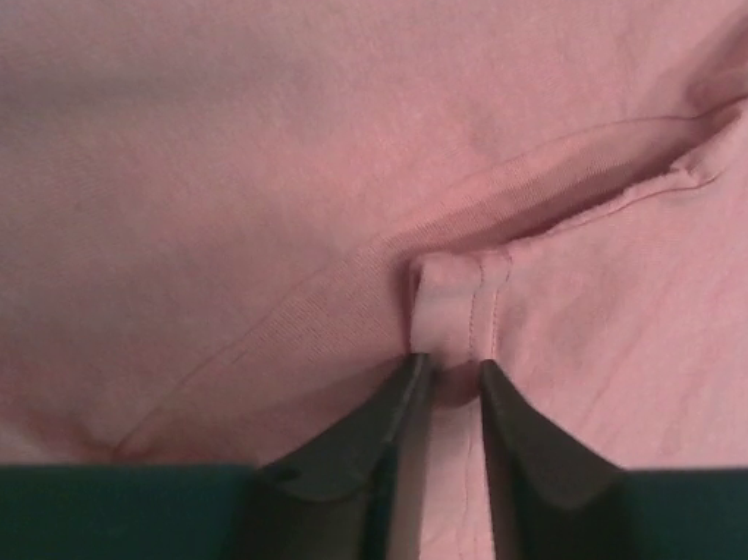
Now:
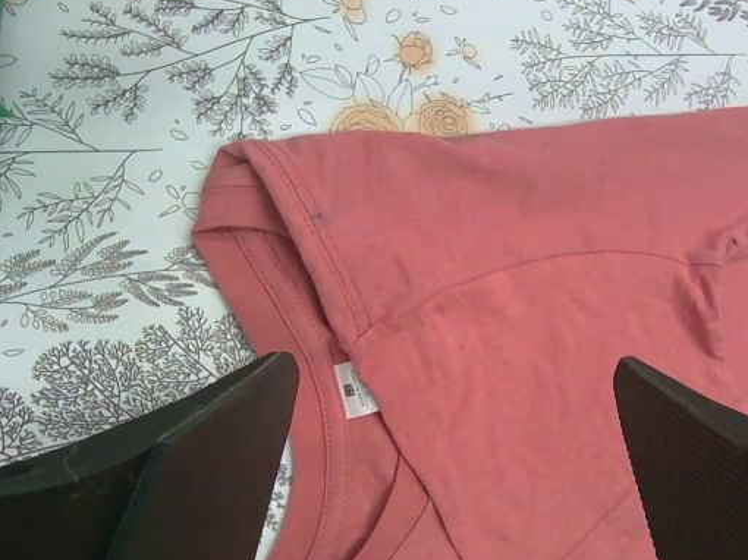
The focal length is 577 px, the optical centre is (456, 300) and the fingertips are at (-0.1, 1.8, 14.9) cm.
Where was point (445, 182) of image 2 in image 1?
out of view
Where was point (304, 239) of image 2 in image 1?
out of view
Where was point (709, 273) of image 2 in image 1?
[722, 120]
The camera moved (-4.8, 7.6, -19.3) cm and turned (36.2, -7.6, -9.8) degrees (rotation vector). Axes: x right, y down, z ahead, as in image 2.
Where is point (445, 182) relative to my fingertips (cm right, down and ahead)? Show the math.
Match in image 1: out of view, so can't triangulate
Depth ≈ 27.8 cm
Right of the camera = (x - centre x) · depth / focal length = (445 - 456) · 27.8 / 577 = -0.5 cm
Down from the camera = (y - centre y) · depth / focal length = (182 - 300) · 27.8 / 577 = -5.7 cm
Offset = (right, down, depth) - fingertips = (-0.5, -5.7, 27.8) - (-0.1, 1.8, 14.9) = (-0.4, -7.5, 12.9) cm
If I closed now, would that point be between the fingertips? no
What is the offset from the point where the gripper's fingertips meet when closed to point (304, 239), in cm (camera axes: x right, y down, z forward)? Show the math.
Match in image 1: out of view, so can't triangulate
Depth ≈ 24.2 cm
Right of the camera = (x - centre x) · depth / focal length = (304 - 456) · 24.2 / 577 = -6.4 cm
Down from the camera = (y - centre y) · depth / focal length = (239 - 300) · 24.2 / 577 = -2.6 cm
Offset = (right, down, depth) - fingertips = (-6.4, -2.6, 24.2) - (-0.1, 1.8, 14.9) = (-6.3, -4.4, 9.3) cm
If I closed now, would that point be between the fingertips? no
